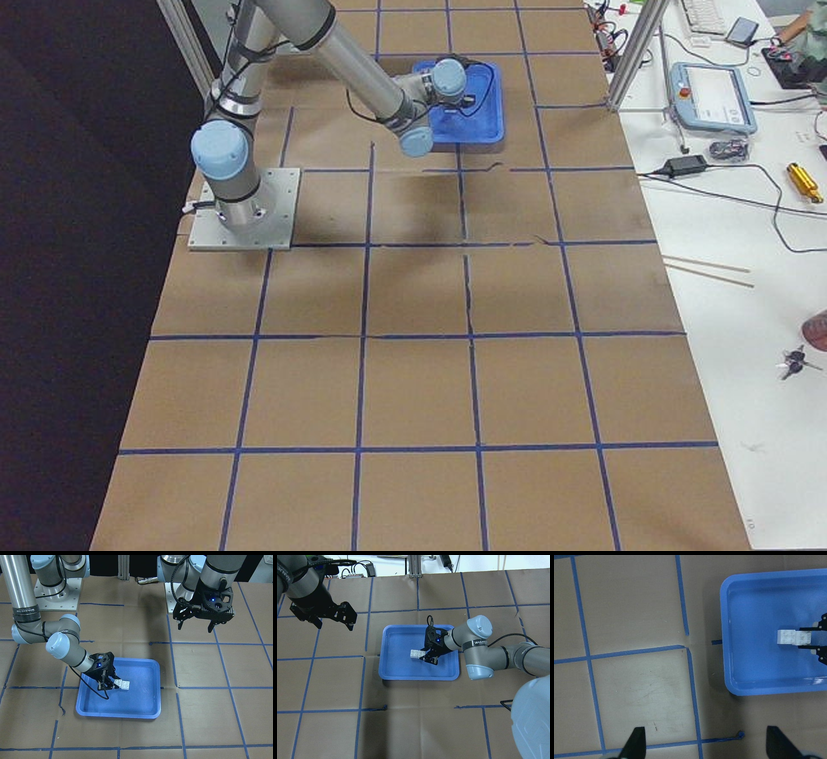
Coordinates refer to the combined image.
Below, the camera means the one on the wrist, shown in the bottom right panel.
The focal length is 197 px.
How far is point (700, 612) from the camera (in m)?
0.461
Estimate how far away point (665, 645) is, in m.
0.469
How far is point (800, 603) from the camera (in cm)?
45.3
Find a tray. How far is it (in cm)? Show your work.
Pixel: (758, 610)
Edge pixels: (772, 572), (779, 693)
Size in pixels = √((779 - 772)² + (693 - 572)²) = 121 px
Physical size ≈ 26.6 cm
Distance = focal length × physical size / size in pixels = 197 × 26.6 / 121 = 43.3 cm
